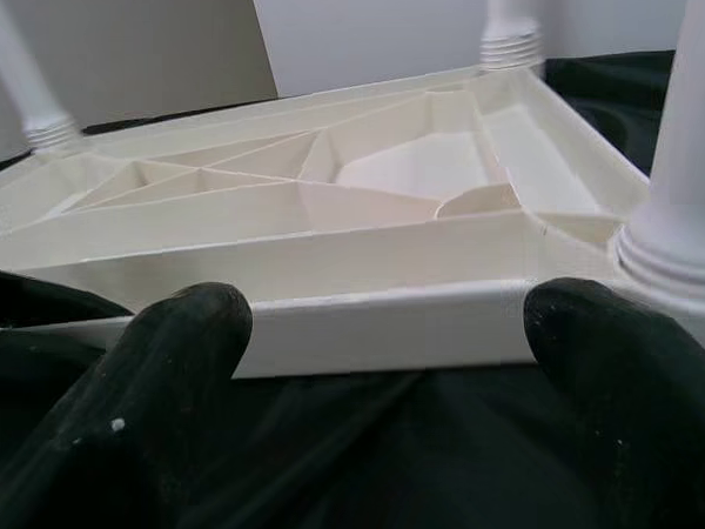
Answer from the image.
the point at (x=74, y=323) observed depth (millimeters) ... 165
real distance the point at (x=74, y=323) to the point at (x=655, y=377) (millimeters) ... 170
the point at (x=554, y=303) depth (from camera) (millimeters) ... 89
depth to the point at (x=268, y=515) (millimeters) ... 150
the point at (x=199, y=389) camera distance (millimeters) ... 72
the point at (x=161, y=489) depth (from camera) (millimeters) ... 64
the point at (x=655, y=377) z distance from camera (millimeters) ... 67
